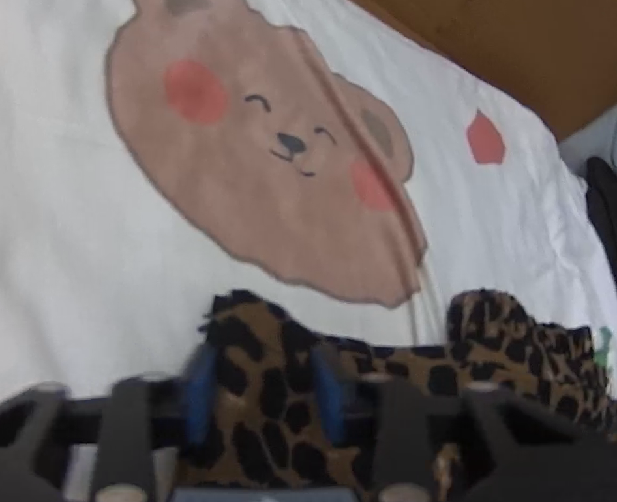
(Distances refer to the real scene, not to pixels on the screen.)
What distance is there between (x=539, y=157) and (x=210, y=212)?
393 millimetres

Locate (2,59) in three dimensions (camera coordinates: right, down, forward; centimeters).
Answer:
(-12.3, -7.9, 15.6)

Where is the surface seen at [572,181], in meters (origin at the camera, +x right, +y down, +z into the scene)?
(0.332, -0.083, 0.532)

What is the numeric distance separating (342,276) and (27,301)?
0.140m

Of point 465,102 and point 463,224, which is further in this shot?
point 465,102

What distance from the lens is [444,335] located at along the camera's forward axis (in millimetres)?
254

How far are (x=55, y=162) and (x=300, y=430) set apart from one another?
130 millimetres

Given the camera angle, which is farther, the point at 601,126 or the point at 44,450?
the point at 601,126

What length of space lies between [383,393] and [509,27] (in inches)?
19.30

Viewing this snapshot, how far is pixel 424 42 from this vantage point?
1.562 feet

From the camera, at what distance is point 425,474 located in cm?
6.6

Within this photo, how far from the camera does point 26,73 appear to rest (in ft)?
0.530

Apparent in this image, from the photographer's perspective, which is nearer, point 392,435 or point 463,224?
point 392,435

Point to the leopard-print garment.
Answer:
(269, 408)

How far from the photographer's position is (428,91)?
0.375 metres

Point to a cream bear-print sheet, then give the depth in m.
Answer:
(7, 56), 0.158 m

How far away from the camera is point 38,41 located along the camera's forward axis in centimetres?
17.0

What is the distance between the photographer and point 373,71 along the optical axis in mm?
334

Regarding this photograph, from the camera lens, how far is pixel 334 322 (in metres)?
0.213
